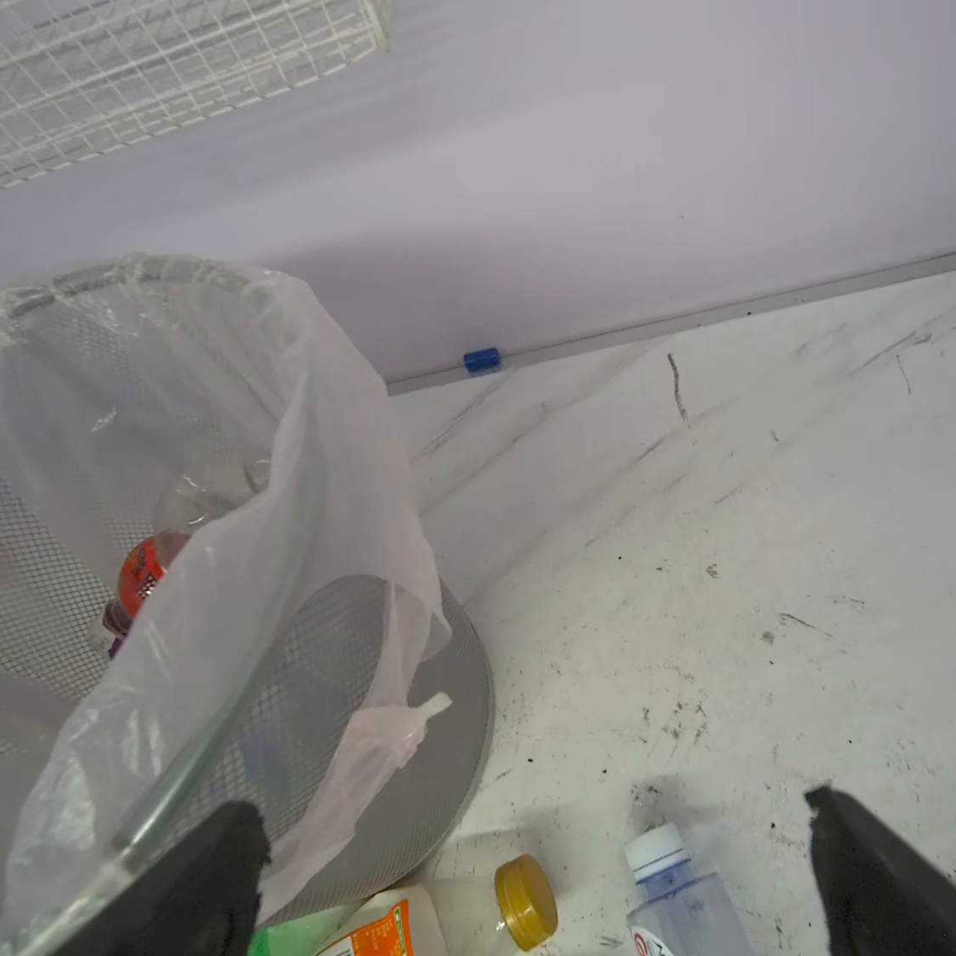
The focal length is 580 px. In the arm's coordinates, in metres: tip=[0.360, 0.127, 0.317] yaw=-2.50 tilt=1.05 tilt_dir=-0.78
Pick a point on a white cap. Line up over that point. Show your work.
White cap: pixel (654, 852)
Where the gripper would land: (652, 867)
Offset right in the image: about 0.002 m
Offset up in the image: about 0.006 m
Image right, in the arm's axes = (cos(yaw), sin(yaw)) = (cos(-2.50), sin(-2.50)) = (-0.801, -0.598)
Image up, in the arm's axes = (-sin(yaw), cos(yaw)) = (0.598, -0.801)
Move = offset right * image right + offset up * image up = 0.002 * (-0.801, -0.598) + 0.006 * (0.598, -0.801) = (0.002, -0.006) m
Goal = tip + move = (0.360, 0.127) + (0.002, -0.006) = (0.362, 0.121) m
Distance to move = sqrt(0.002^2 + (-0.006)^2) = 0.006 m
Lined up already (within 0.02 m)? 0.006 < 0.02, so yes
